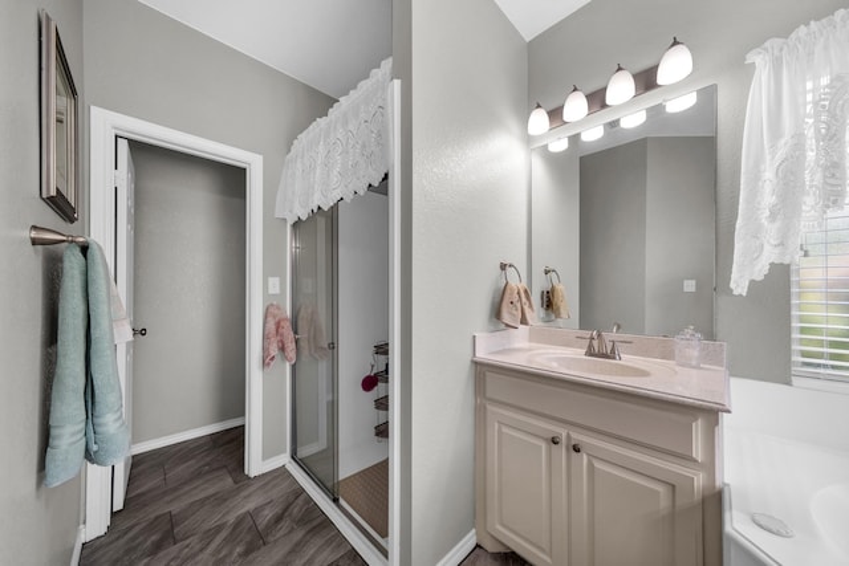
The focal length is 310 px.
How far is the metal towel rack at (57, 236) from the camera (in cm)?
82.1
